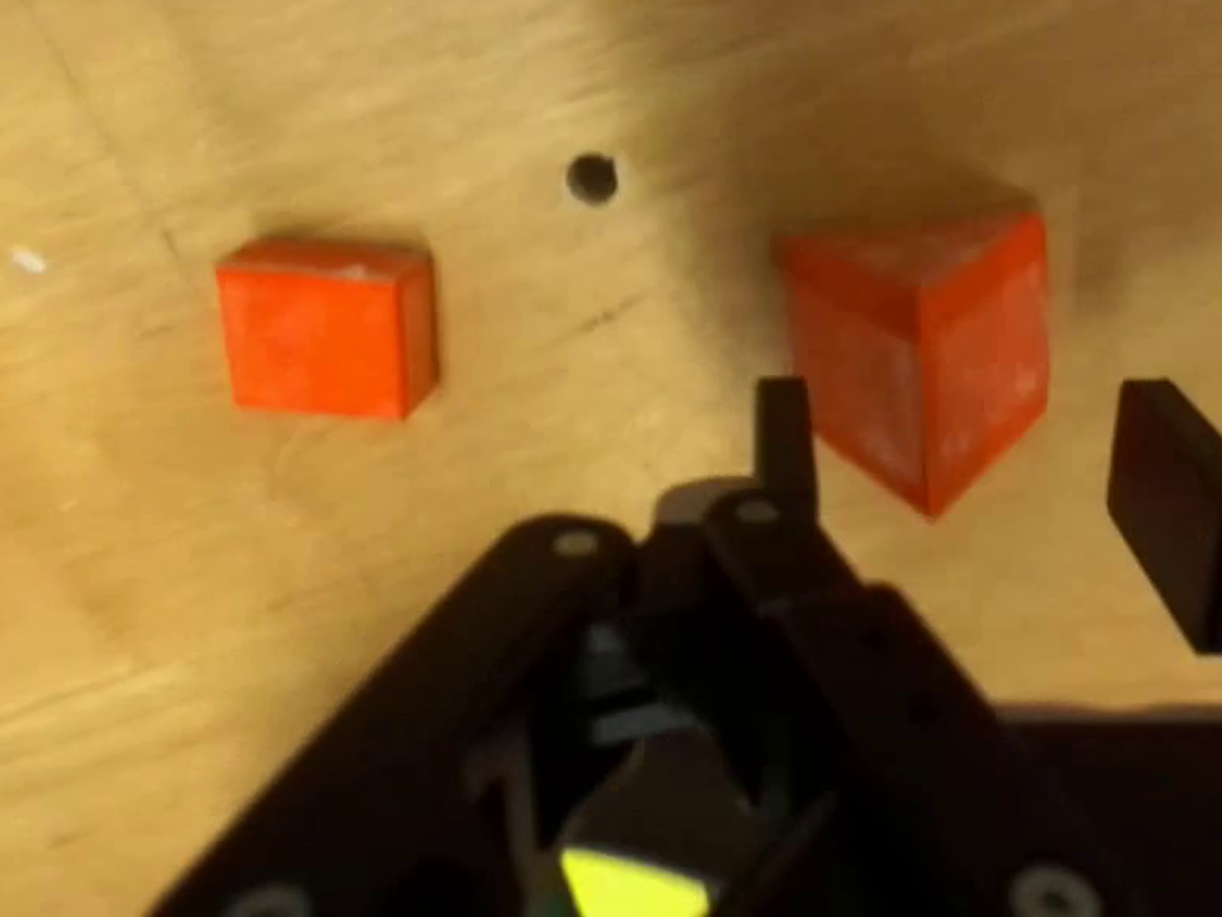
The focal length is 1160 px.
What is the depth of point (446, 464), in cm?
23.0
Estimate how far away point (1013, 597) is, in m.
0.23
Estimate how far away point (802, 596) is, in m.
0.10
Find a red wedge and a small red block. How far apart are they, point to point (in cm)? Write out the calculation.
Red wedge: at (922, 333), depth ~ 16.9 cm
Small red block: at (312, 337), depth ~ 20.1 cm
Offset in the image plane ~ 10.2 cm
Depth offset = 20.1 - 16.9 = 3.2 cm
Total distance = sqrt(offset in the image plane**2 + depth offset**2) = sqrt(10.2**2 + 3.2**2) = 10.7 cm
